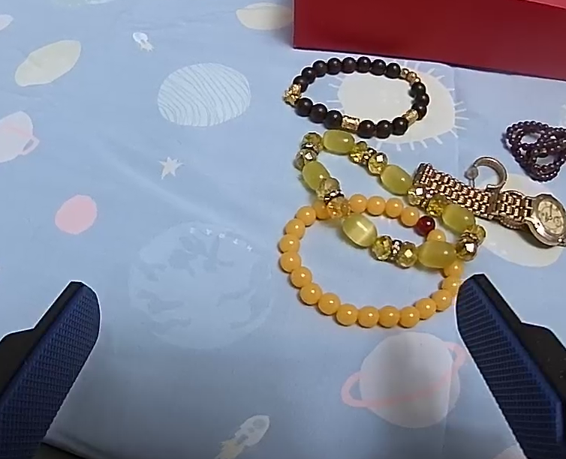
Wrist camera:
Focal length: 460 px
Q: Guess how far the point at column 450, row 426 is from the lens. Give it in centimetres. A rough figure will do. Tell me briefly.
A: 14 cm, roughly.
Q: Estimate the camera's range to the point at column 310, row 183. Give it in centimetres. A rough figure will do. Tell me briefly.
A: About 18 cm from the camera.
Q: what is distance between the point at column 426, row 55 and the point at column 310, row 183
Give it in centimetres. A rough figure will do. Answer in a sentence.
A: My estimate is 11 cm.
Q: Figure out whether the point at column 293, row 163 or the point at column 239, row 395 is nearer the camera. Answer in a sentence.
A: The nearer one is the point at column 239, row 395.
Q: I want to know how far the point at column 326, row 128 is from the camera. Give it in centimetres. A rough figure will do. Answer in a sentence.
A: It's about 21 cm away.
